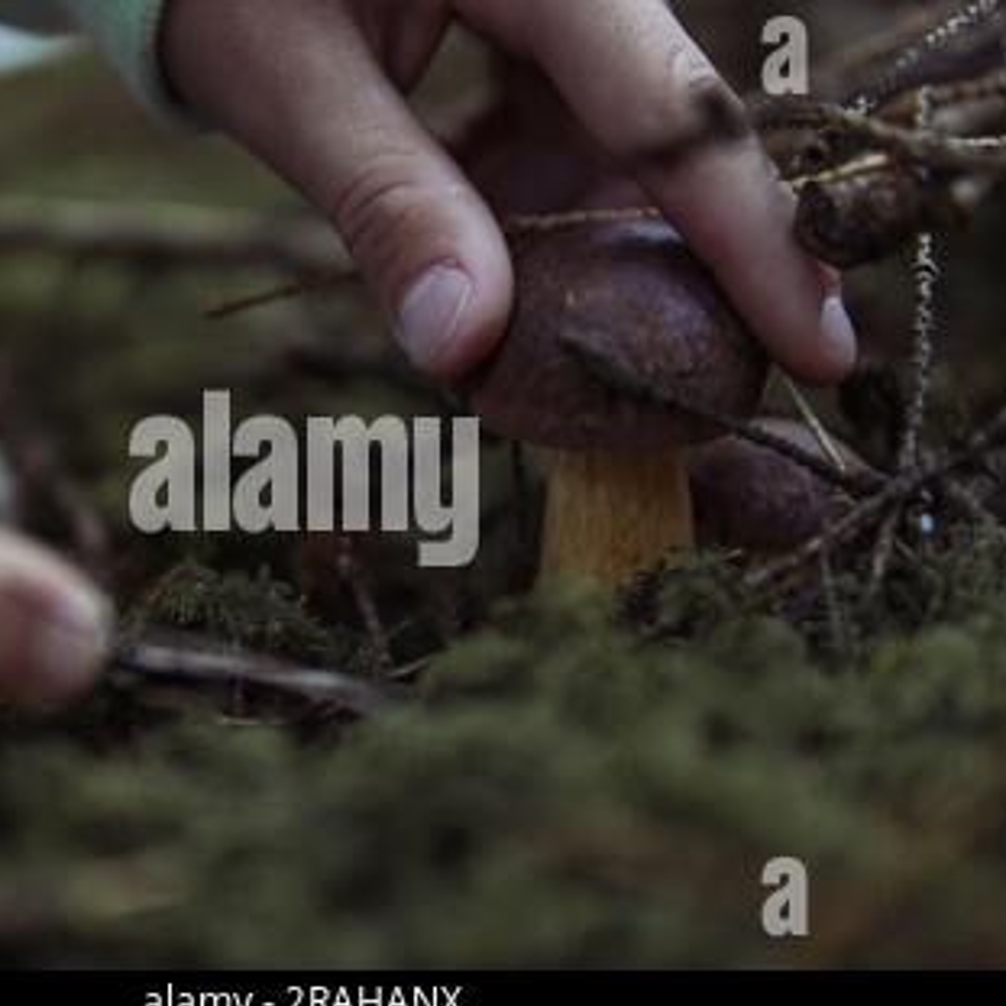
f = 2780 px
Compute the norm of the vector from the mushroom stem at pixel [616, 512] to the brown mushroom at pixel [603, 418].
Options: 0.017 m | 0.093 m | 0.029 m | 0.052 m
0.029 m
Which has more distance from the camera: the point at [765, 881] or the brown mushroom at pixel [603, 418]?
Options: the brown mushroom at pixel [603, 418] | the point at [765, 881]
the brown mushroom at pixel [603, 418]
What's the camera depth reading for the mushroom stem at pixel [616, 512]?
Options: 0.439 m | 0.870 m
0.439 m
